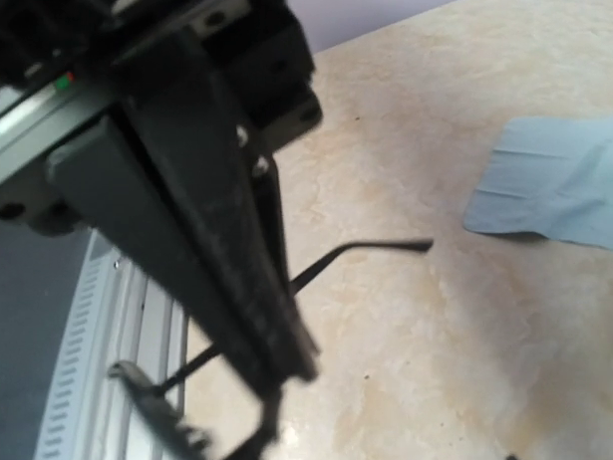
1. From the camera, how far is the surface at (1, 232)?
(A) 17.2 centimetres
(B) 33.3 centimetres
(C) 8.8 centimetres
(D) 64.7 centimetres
D
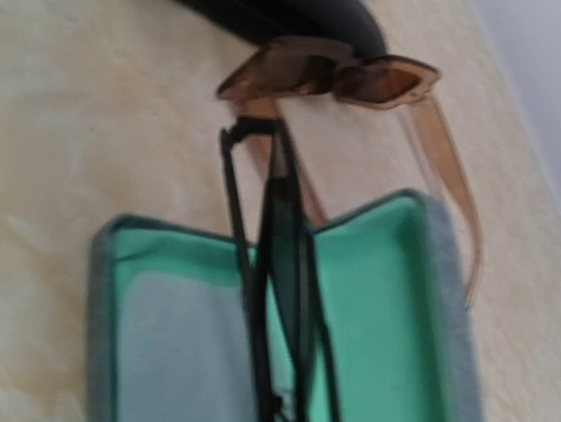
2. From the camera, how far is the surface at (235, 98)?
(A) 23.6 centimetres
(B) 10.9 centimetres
A
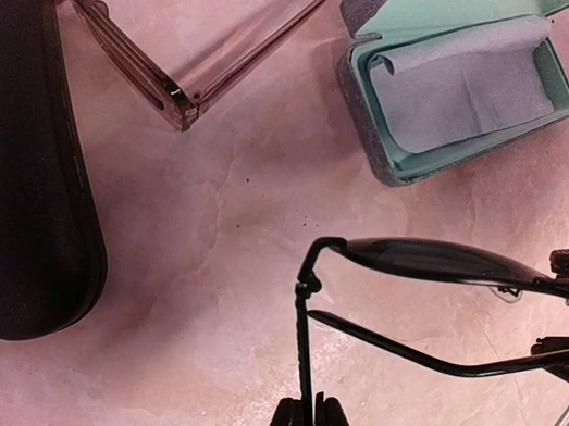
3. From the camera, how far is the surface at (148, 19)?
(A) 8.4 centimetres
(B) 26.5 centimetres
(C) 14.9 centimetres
C
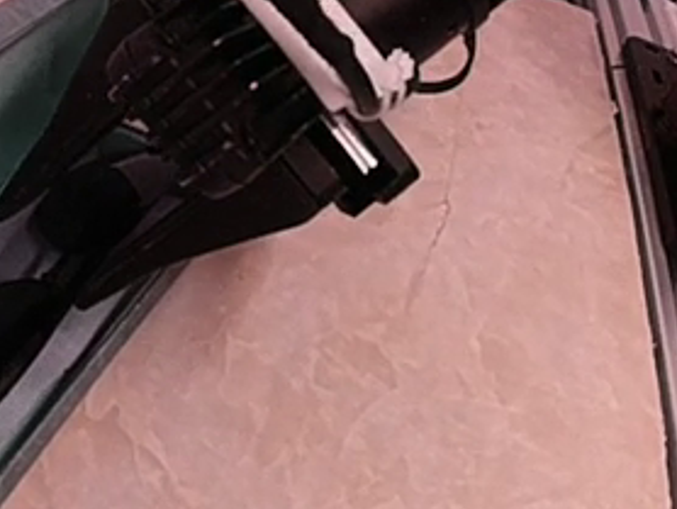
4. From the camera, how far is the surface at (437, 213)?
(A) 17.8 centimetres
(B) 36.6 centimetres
B
